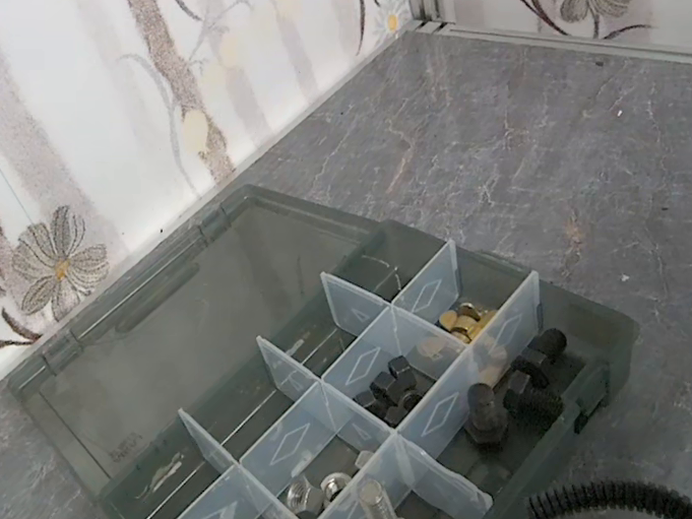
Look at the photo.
| less depth (pixel (537,460) vs pixel (126,224)) | pixel (537,460) |
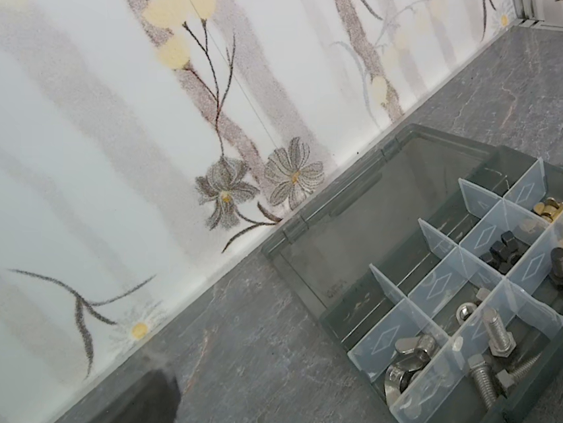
| less depth (pixel (297,262) vs pixel (264,191)) | pixel (297,262) |
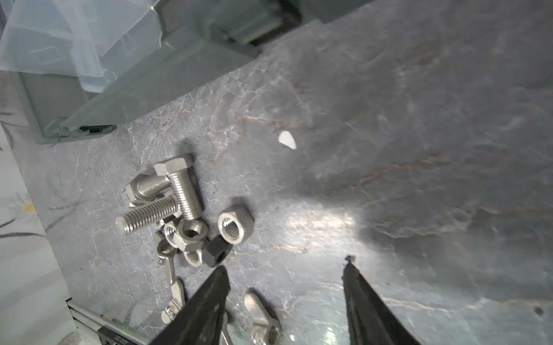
| less depth (pixel (295,307) vs pixel (391,233)) | pixel (391,233) |
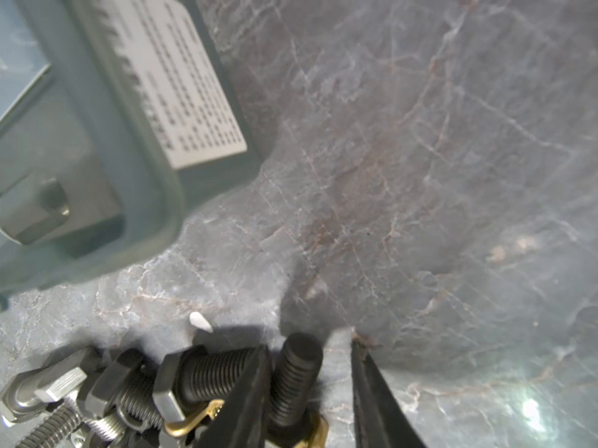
| less depth (pixel (280,385) vs pixel (516,180)) | pixel (516,180) |
